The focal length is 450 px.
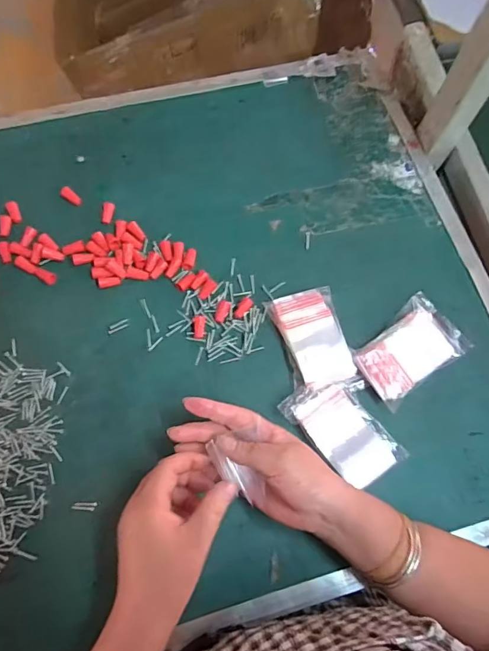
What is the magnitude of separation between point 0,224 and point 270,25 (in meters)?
0.74

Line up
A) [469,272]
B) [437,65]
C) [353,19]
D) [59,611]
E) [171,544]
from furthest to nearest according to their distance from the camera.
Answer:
[353,19]
[437,65]
[469,272]
[59,611]
[171,544]

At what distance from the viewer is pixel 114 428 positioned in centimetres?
43.0

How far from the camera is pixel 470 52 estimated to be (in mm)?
455

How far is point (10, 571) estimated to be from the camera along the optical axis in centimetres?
38.1

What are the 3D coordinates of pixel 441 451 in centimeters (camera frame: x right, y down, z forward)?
(19.3, 12.4, 43.2)

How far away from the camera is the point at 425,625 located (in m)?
0.26

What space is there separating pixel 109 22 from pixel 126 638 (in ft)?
4.74

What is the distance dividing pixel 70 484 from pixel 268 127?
464mm

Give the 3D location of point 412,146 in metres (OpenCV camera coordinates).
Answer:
(0.206, -0.218, 0.566)

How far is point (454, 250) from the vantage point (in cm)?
51.9

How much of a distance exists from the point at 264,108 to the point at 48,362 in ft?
1.32

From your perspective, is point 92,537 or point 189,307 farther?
point 189,307

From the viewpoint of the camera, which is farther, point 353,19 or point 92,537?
point 353,19

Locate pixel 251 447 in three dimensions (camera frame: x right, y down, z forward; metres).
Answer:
(0.006, 0.101, 0.362)

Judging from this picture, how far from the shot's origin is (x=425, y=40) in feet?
1.97

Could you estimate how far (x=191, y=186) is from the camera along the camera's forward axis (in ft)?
1.74

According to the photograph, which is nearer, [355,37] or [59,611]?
[59,611]

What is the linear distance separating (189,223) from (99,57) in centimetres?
69.7

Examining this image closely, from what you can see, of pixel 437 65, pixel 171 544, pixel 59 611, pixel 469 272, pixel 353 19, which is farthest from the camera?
pixel 353 19

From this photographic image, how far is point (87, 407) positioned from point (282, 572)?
0.784ft

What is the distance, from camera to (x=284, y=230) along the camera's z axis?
0.52m

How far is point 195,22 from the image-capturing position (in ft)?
3.11
